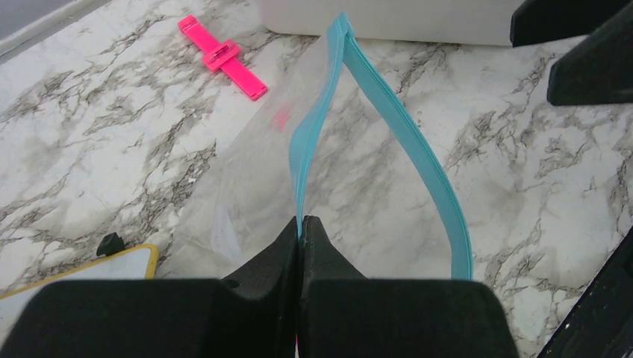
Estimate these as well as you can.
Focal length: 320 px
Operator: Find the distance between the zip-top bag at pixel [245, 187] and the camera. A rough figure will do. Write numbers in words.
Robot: Three hundred ninety-five millimetres
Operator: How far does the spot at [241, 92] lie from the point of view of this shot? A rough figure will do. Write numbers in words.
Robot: Four hundred twenty millimetres
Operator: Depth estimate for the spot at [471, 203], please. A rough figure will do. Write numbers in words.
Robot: Three hundred eighty-one millimetres
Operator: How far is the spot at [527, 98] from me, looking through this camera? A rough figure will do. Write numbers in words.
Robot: Four hundred thirty millimetres
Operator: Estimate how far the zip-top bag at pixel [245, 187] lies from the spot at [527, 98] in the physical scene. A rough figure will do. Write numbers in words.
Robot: Three hundred eighty-nine millimetres
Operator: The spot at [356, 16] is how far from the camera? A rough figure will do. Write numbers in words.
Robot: Three hundred ninety-eight millimetres
